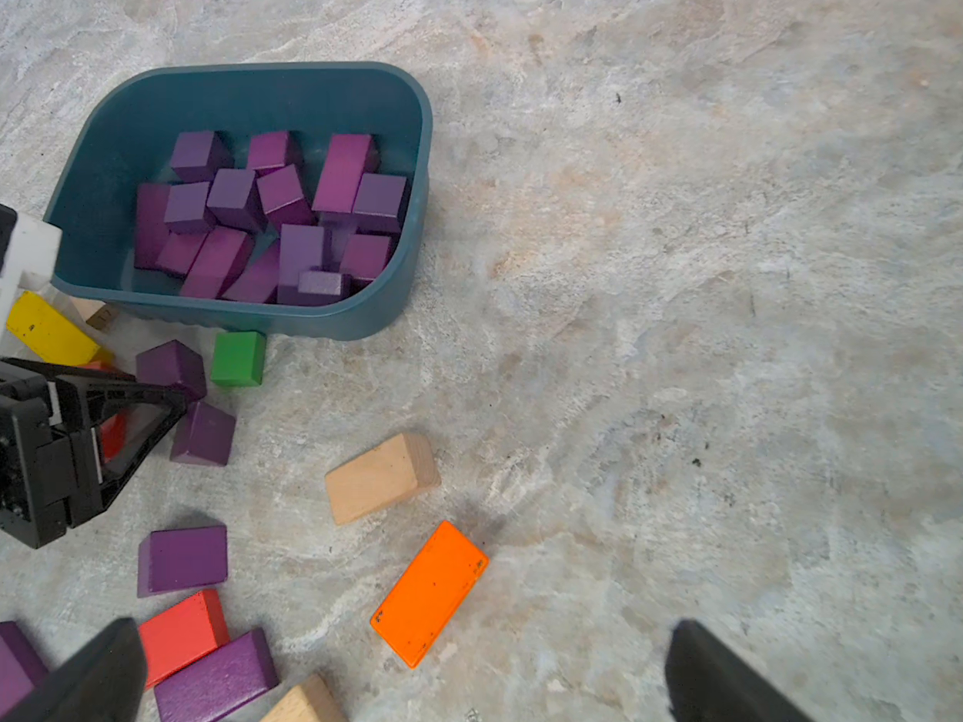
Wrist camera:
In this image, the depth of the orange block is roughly 266 mm.
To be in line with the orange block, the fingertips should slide 5 mm right.
